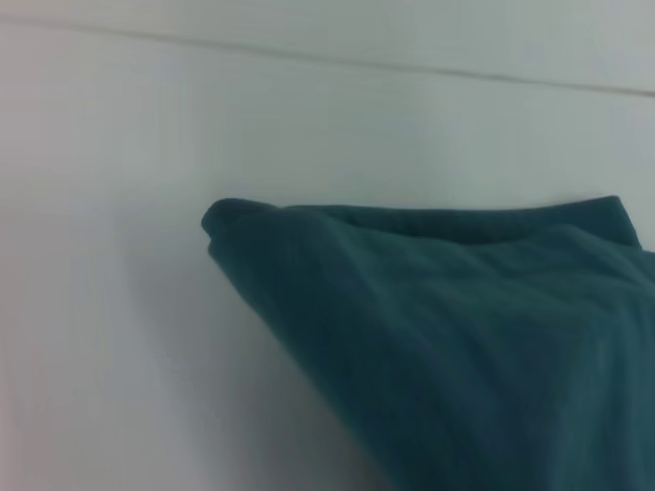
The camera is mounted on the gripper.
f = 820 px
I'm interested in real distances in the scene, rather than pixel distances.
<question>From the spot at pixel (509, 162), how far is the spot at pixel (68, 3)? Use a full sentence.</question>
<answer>The distance separating the spot at pixel (509, 162) and the spot at pixel (68, 3) is roughly 196 millimeters.</answer>
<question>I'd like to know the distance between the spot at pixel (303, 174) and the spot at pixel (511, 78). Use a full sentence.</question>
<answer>The actual distance between the spot at pixel (303, 174) and the spot at pixel (511, 78) is close to 142 millimeters.</answer>
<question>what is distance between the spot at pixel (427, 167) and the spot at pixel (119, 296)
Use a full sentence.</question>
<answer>Measured point to point, the spot at pixel (427, 167) and the spot at pixel (119, 296) are 147 millimeters apart.</answer>
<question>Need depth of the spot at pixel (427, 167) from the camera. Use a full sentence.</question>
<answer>From the lens, the spot at pixel (427, 167) is about 346 millimeters away.</answer>
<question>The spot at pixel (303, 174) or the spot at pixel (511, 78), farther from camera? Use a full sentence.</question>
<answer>Of the spot at pixel (303, 174) and the spot at pixel (511, 78), the one farther from the camera is the spot at pixel (511, 78).</answer>
